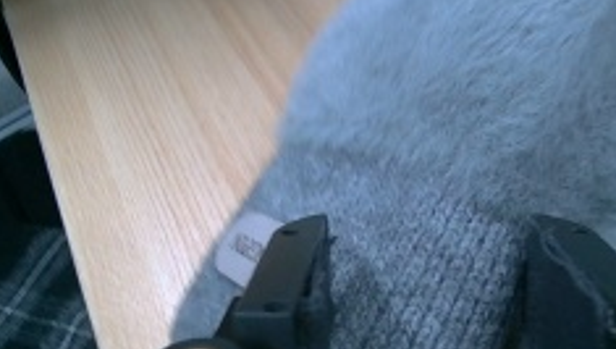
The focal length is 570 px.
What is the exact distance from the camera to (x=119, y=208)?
0.645 ft

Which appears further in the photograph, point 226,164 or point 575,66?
point 226,164

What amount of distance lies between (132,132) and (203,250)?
2.47 inches

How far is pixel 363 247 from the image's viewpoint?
0.11 metres

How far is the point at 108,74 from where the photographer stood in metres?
0.24

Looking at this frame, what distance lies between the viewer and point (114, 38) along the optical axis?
25.3 cm

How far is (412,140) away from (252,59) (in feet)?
0.36

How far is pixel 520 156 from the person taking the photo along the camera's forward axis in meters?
0.11

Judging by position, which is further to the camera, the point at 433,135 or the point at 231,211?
the point at 231,211

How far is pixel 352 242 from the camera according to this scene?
0.363ft

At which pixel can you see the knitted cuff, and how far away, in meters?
(415,300), 0.096 meters

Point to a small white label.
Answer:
[247, 245]

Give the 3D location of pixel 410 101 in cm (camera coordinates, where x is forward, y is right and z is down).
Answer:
(13.4, 2.4, -1.7)

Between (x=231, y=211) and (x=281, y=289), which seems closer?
(x=281, y=289)

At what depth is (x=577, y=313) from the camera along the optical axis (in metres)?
0.07

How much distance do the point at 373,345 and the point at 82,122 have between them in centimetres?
17.1

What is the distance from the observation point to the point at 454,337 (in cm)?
9.2

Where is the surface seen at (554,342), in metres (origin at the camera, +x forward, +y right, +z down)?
(0.080, 0.037, 0.025)

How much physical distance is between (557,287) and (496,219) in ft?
0.09
